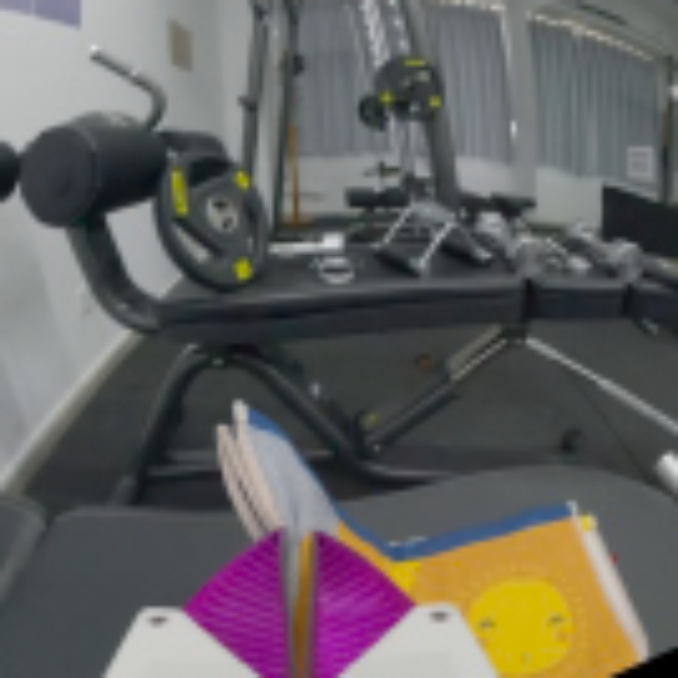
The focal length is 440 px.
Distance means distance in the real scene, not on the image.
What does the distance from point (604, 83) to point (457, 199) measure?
154.99 inches

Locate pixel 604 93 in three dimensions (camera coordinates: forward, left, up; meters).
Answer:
(3.880, -3.226, 2.953)

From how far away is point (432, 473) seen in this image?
1018 millimetres

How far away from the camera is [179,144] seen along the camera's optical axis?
807 millimetres

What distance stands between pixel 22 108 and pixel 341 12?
3811 mm

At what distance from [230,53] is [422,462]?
3.81 meters

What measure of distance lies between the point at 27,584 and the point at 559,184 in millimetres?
5439

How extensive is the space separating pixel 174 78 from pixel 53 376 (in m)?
2.01

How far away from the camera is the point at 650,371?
1684 mm

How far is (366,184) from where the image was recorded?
4.40 m

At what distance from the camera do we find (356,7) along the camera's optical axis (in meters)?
3.56

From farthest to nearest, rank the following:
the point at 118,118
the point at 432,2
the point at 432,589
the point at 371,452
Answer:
the point at 432,2 > the point at 371,452 > the point at 118,118 > the point at 432,589

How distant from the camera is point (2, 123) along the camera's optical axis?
0.90 m

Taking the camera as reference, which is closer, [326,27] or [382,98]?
[382,98]

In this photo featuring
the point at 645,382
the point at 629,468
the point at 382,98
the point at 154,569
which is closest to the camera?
the point at 154,569

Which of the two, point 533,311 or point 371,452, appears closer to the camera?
point 533,311

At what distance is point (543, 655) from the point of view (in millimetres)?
218

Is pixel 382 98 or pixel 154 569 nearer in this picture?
pixel 154 569

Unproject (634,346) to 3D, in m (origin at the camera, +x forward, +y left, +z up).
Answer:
(1.916, -1.545, -0.010)

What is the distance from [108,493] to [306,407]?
66.2 centimetres

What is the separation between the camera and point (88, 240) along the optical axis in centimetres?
77.7

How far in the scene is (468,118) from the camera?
13.790 feet

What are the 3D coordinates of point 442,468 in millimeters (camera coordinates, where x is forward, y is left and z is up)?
(1049, -262, -315)
